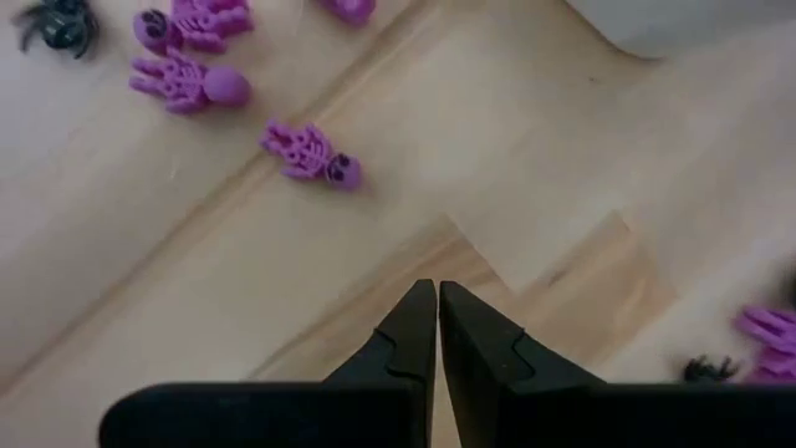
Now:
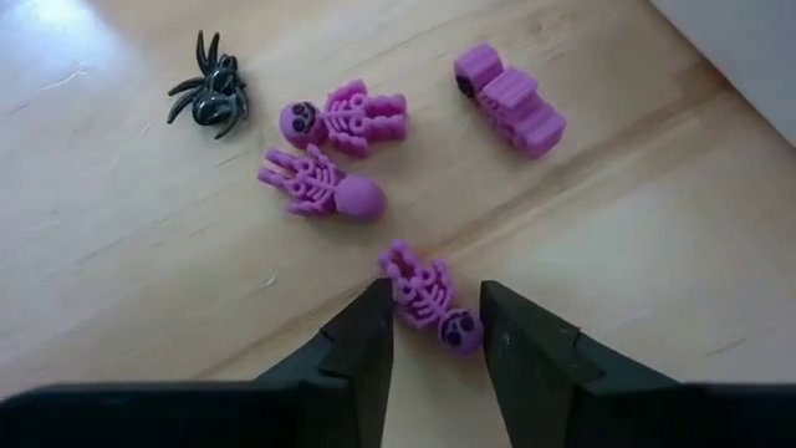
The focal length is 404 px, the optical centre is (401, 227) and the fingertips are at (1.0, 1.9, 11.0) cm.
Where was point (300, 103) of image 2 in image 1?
[147, 11]
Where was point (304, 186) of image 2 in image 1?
[174, 85]
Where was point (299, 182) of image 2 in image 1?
[169, 83]
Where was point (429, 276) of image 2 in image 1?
[305, 138]
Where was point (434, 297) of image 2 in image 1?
[314, 152]
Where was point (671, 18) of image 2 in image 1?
out of view
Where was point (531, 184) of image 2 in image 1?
[366, 48]
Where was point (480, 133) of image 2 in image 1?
[315, 12]
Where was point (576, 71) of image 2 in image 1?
out of view
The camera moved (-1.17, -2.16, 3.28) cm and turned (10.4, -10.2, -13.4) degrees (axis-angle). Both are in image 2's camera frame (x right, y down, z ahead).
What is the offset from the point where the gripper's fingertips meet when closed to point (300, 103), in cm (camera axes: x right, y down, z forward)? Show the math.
Match in image 1: (147, 11)
Lens distortion: small, but there's too little parallax to triangulate reliably
Estimated depth ≈ 10.9 cm
Right of the camera = (x - centre x) · depth / focal length = (300 - 401) · 10.9 / 404 = -2.7 cm
Down from the camera = (y - centre y) · depth / focal length = (103 - 227) · 10.9 / 404 = -3.3 cm
From the fingertips = (right, down, depth) - fingertips = (-2.7, -3.3, 10.9) - (1.0, 1.9, 11.0) = (-3.7, -5.2, -0.1) cm
Would the fingertips close on that exact spot? no
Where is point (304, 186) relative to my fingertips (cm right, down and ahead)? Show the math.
Match in image 1: (174, 85)
Lens distortion: small
Without the rotation = (174, 85) rotated by (-10.4, 10.2, 13.4) degrees = (295, 135)
Disparity in y = 135 - 186 = -51 px
Pixels from centre = 135 - 227 = -92 px
Depth = (focal length · move down - pixels from centre · move ahead) / disparity = (404 · (-2.16) - (-92) · 3.28) / (-51) = (-872.64 - (-301.76)) / (-51) = -570.88 / (-51) = 11.2 cm
Right of the camera = (x - centre x) · depth / focal length = (304 - 401) · 11.2 / 404 = -2.7 cm
Down from the camera = (y - centre y) · depth / focal length = (186 - 227) · 11.2 / 404 = -1.1 cm
From the fingertips = (right, down, depth) - fingertips = (-2.7, -1.1, 11.2) - (1.0, 1.9, 11.0) = (-3.7, -3.0, 0.2) cm
Would the fingertips close on that exact spot? no
